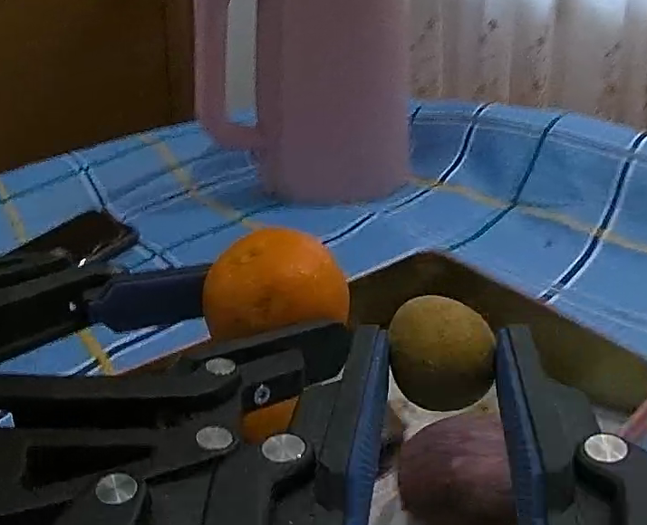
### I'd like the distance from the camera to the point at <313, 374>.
approximately 0.15 metres

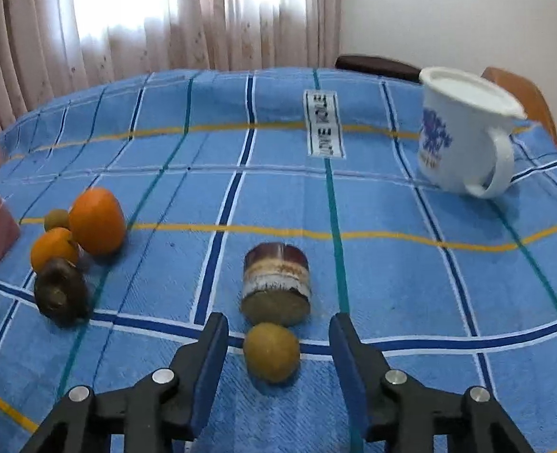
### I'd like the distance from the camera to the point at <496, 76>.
approximately 0.85 metres

